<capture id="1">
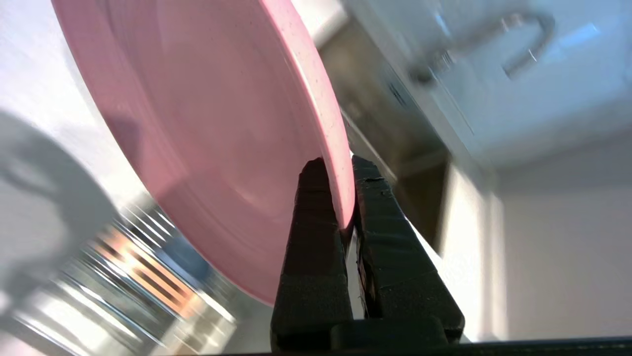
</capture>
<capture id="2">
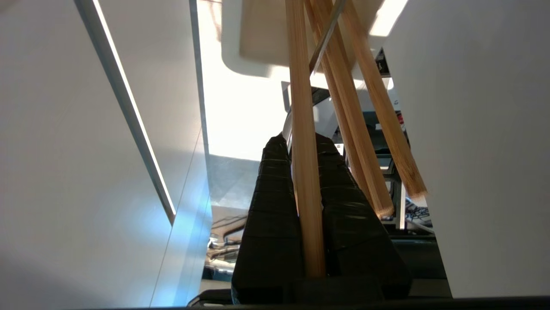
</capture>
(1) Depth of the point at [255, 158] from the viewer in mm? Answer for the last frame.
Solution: roughly 1224 millimeters
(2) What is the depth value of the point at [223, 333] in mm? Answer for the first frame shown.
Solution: roughly 559 millimeters
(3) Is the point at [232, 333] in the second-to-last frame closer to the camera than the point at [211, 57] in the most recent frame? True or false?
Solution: true
